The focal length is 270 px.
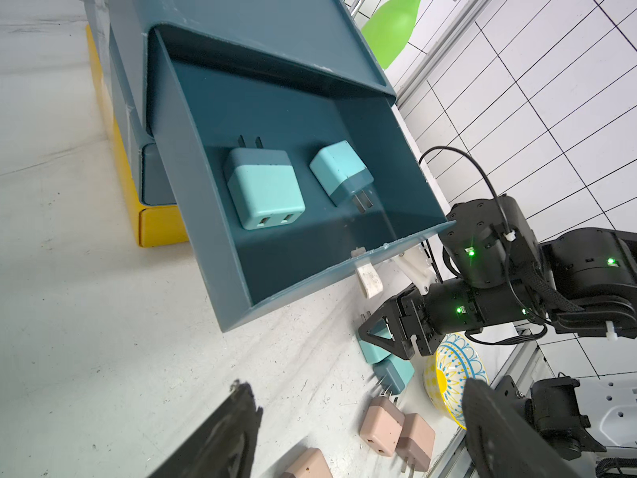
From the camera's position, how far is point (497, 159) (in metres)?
0.637

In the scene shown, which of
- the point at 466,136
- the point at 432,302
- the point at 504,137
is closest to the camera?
the point at 432,302

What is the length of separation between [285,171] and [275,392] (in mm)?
226

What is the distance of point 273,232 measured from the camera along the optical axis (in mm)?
190

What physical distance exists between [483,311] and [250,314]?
0.217 m

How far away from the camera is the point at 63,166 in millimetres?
293

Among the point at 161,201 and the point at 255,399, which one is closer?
the point at 161,201

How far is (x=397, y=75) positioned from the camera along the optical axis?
2.437 feet

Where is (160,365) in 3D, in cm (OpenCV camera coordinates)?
(-13.9, 10.6, 26.0)

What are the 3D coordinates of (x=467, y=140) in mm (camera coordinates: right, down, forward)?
(410, -254, 691)

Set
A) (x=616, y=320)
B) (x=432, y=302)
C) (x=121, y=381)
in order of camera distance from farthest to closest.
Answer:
(x=432, y=302), (x=121, y=381), (x=616, y=320)

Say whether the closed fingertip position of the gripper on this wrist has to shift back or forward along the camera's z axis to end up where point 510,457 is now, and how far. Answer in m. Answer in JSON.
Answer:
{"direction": "back", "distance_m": 0.035}

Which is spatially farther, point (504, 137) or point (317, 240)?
point (504, 137)

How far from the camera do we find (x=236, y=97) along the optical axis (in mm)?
214

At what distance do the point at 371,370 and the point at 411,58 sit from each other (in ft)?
2.438

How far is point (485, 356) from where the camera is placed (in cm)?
50.3

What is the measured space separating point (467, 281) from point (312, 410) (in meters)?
0.217

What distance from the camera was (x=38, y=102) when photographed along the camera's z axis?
12.15 inches

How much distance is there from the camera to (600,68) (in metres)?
0.468

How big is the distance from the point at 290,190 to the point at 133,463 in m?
0.233

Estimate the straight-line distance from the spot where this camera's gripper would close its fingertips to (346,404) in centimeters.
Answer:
27.3

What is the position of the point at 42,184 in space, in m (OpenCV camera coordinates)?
(-0.249, -0.046, 0.280)

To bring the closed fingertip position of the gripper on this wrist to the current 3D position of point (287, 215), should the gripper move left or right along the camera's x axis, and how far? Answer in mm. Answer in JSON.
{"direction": "left", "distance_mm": 32}

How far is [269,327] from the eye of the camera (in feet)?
1.055

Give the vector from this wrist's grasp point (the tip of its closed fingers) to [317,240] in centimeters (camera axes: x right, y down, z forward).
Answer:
(-1.2, -5.0, 11.4)

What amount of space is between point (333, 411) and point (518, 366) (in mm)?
487
